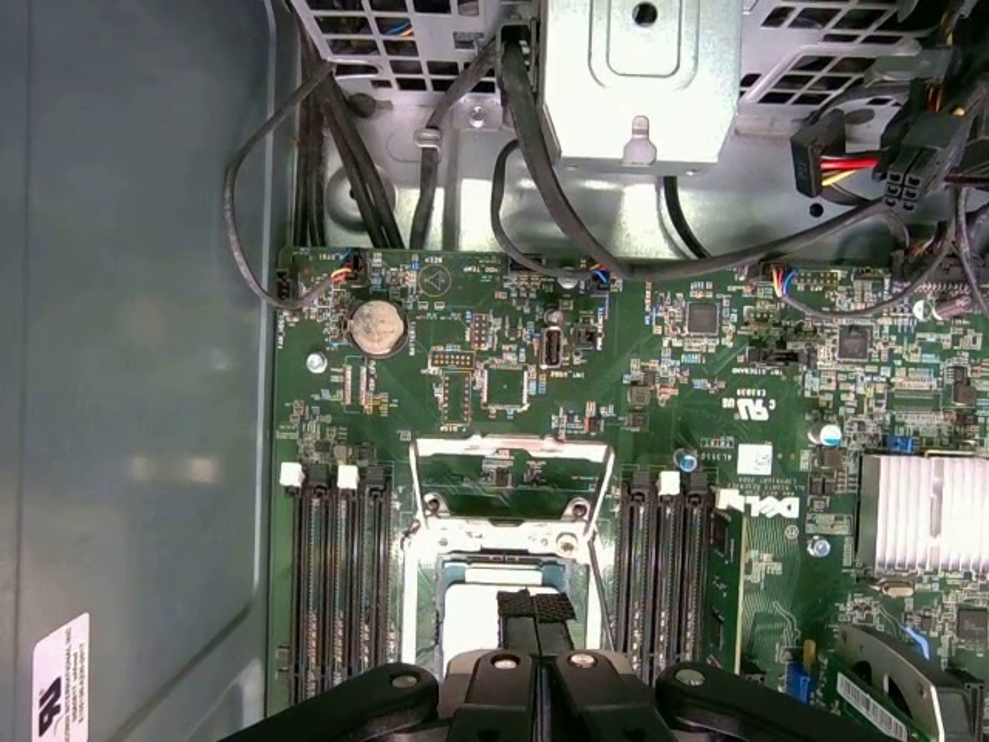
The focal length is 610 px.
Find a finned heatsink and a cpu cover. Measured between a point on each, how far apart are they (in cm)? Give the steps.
Finned heatsink: pixel (926, 518), depth ≈ 22.3 cm
Cpu cover: pixel (504, 535), depth ≈ 22.5 cm
Offset across the image ≈ 15.6 cm
Depth offset = 22.5 - 22.3 = 0.2 cm
Distance = √(offset across the image² + depth offset²) = √(15.6² + 0.2²) = 15.6 cm
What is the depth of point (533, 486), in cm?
23.4
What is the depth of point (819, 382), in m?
0.232
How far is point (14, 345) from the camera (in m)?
0.112
